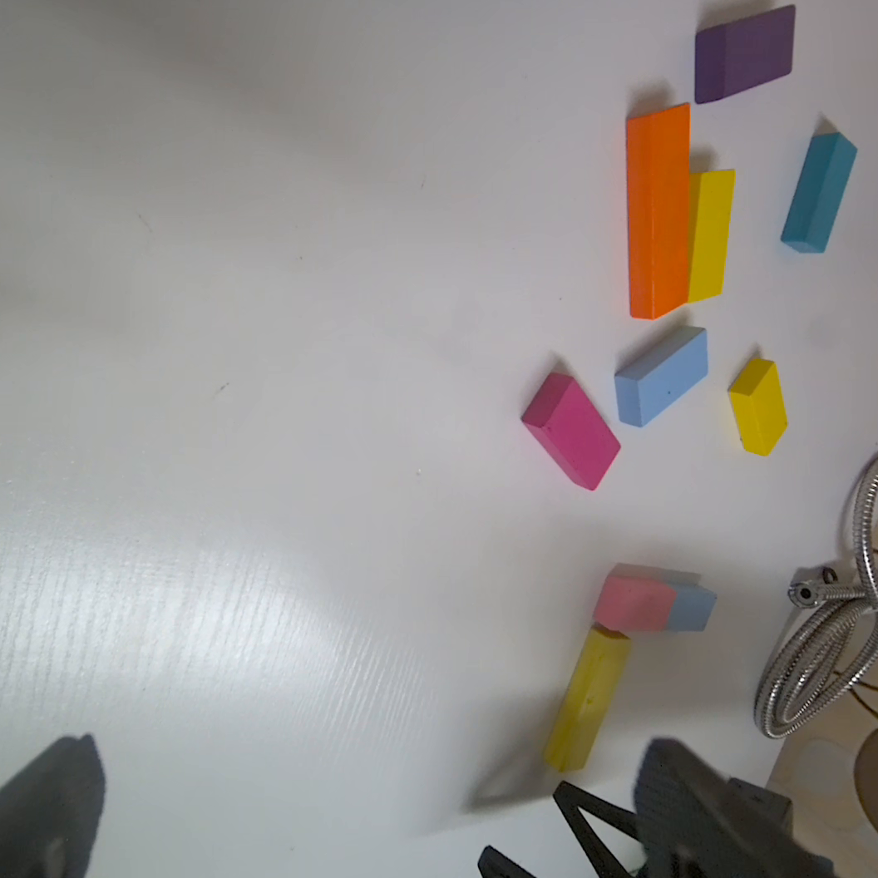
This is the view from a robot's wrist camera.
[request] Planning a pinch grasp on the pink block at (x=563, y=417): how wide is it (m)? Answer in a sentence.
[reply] A grasp on the pink block at (x=563, y=417) requires a jaw opening of about 0.03 m.
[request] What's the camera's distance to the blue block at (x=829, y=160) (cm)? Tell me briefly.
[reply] The blue block at (x=829, y=160) sits 33 cm from the camera.
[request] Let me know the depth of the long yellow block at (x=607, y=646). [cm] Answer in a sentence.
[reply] From where the picture was taken, the long yellow block at (x=607, y=646) is about 35 cm away.
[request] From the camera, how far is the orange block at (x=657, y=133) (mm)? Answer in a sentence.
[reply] Seen from the camera, the orange block at (x=657, y=133) lies at a depth of 254 mm.
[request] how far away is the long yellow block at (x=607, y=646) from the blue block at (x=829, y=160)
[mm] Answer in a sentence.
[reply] distance from the blue block at (x=829, y=160) to the long yellow block at (x=607, y=646) is roughly 304 mm
